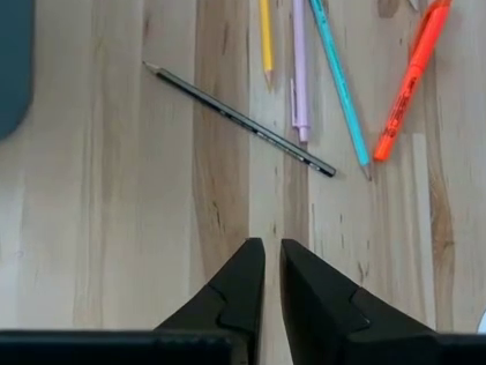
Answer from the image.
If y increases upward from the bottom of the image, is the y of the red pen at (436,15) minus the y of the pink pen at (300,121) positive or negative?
Positive

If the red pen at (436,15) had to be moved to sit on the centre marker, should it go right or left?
Left

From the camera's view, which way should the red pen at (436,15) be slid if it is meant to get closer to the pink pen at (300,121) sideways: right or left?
Left

